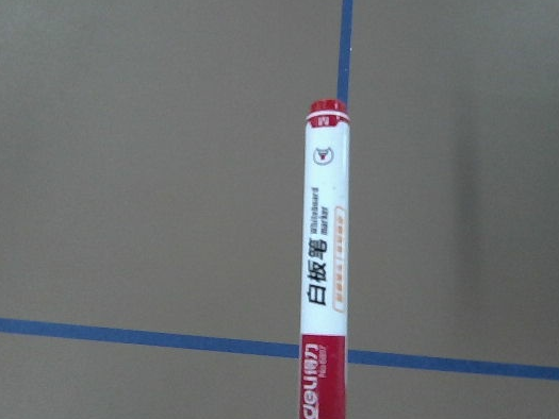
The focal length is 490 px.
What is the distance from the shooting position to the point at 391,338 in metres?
0.40

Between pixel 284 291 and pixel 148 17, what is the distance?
273 mm

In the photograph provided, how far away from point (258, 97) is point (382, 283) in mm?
193

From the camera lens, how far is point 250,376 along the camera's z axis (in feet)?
1.25

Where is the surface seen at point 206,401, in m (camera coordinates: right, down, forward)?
(-0.056, 0.146, 0.375)

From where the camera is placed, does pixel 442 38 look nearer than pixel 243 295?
No

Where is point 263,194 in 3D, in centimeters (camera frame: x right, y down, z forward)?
(-1.3, -1.3, 41.7)

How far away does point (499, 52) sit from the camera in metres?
0.47

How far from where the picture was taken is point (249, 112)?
1.419 ft

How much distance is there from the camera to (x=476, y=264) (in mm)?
419

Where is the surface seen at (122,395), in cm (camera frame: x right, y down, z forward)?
(-11.7, 14.0, 37.2)

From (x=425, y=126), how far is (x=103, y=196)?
28.5cm

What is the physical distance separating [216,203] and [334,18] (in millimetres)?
209

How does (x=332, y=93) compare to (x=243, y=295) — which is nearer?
(x=243, y=295)

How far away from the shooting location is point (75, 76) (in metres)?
0.43

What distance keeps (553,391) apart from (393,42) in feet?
1.09

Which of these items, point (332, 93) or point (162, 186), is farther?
point (332, 93)

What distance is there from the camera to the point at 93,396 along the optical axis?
14.56 inches

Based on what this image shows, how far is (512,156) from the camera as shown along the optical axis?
1.459ft

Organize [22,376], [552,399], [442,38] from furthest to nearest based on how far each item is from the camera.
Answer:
1. [442,38]
2. [552,399]
3. [22,376]

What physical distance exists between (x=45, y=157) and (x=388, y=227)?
0.954 feet

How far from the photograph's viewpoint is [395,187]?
42.8 cm

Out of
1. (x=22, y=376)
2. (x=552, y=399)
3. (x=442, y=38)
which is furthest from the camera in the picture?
(x=442, y=38)
